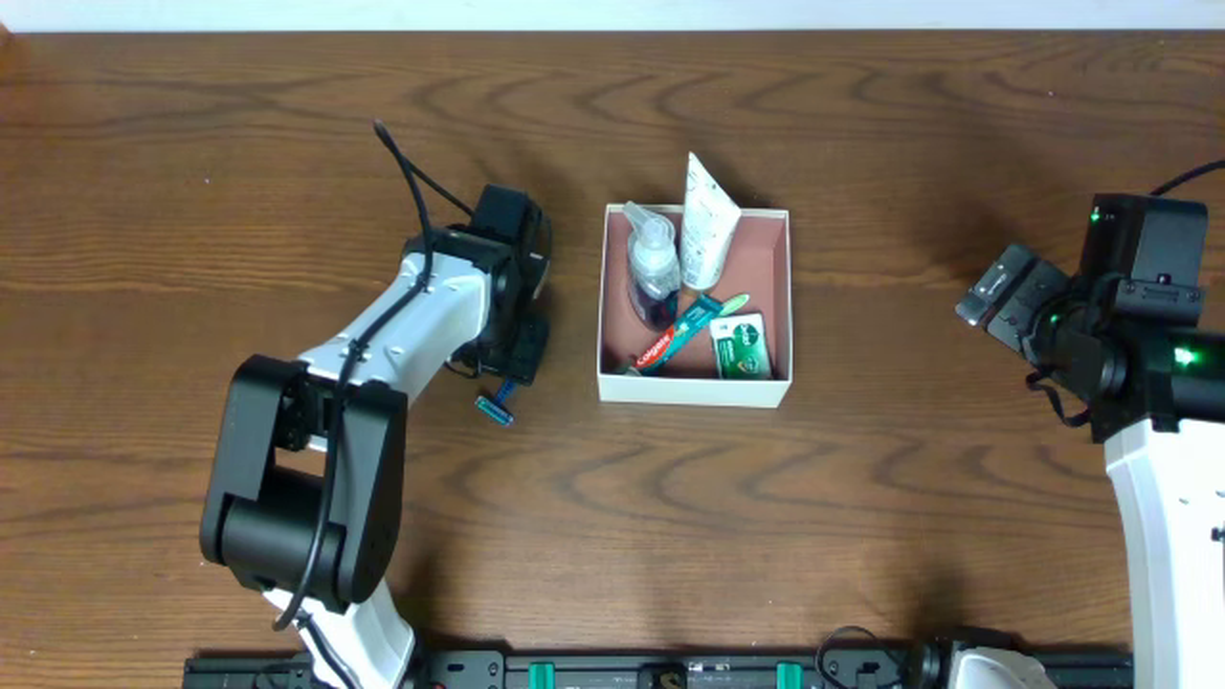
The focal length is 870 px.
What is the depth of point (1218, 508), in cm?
43.2
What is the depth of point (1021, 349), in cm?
64.5
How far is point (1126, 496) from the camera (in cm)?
47.2
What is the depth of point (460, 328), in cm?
62.2
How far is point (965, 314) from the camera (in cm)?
67.4
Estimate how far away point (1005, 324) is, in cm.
64.4
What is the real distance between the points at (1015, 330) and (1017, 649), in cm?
25.6
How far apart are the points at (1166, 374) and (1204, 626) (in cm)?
12.7
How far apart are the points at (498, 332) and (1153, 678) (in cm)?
52.2
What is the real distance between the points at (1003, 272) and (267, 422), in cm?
52.5
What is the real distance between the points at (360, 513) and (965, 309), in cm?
47.1
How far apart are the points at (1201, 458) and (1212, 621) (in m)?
0.080
